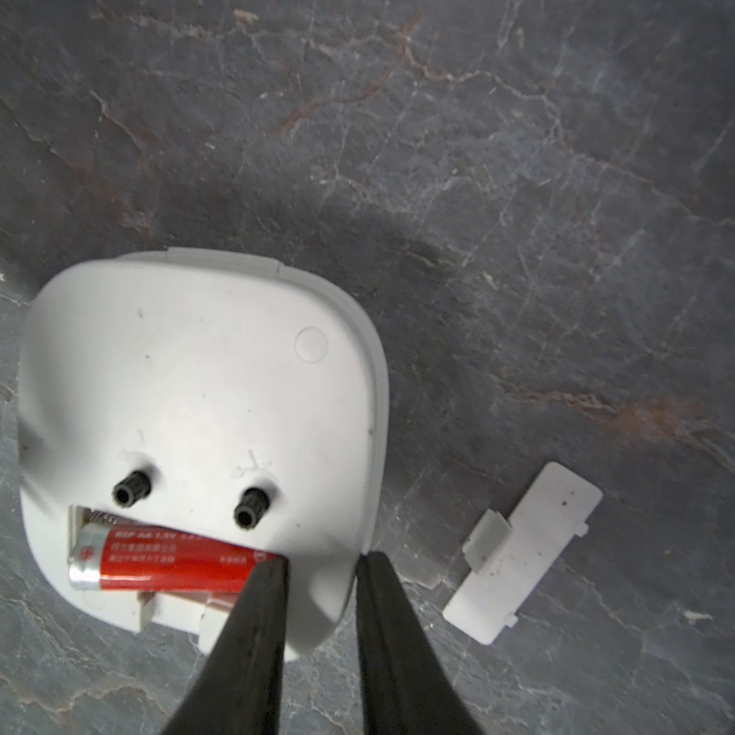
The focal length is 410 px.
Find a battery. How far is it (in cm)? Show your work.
Location: (123, 557)
Opposite edges: (70, 555), (269, 559)
Apparent span = √((269 - 70)² + (559 - 555)²) = 199 px
Physical span ≈ 4.7 cm
Depth = focal length · physical span / apparent span = 410 · 4.7 / 199 = 9.7 cm
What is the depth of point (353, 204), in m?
0.119
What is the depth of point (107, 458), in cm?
10.0
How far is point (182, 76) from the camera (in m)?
0.123
